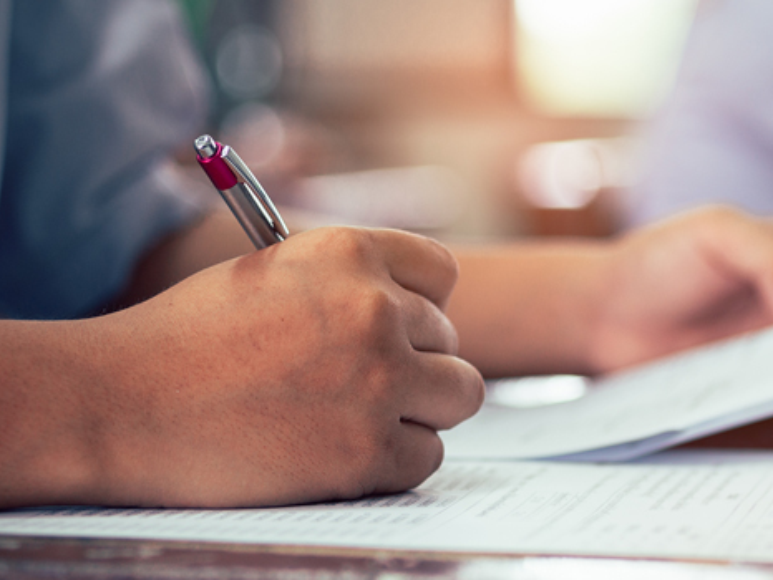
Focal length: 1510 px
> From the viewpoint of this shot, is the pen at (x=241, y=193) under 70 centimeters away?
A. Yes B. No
A
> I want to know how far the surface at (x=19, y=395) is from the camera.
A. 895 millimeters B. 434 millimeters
B
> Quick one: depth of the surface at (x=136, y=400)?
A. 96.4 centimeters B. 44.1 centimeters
B
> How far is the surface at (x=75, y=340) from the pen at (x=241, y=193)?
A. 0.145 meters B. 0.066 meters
B
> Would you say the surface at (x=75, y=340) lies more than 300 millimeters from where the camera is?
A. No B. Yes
B
